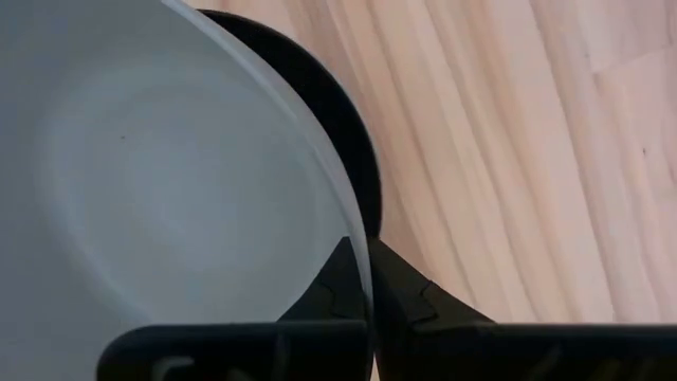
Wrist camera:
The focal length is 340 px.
Operator: What is the distance between the spot at pixel x=391, y=73 and the light grey bowl at pixel x=159, y=180, measured point to point? Reply in plain English.
Robot: Taking depth into account, the spot at pixel x=391, y=73 and the light grey bowl at pixel x=159, y=180 are 16.3 centimetres apart.
Operator: From the camera's point of view, is the spot at pixel x=188, y=314 or the spot at pixel x=105, y=84 farther away? Reply in plain English.
Robot: Checking the spot at pixel x=105, y=84 against the spot at pixel x=188, y=314, the farther from the camera turns out to be the spot at pixel x=188, y=314.
Operator: Is the light grey bowl at pixel x=159, y=180 less than 6.8 centimetres from the camera?
Robot: No.
Operator: depth of the spot at pixel x=264, y=296
Reply in plain English.
Robot: The distance from the camera to the spot at pixel x=264, y=296 is 13.8 centimetres.
Operator: what depth is the spot at pixel x=562, y=278 at
Reply in plain English.
Robot: The spot at pixel x=562, y=278 appears at a camera distance of 25.1 centimetres.
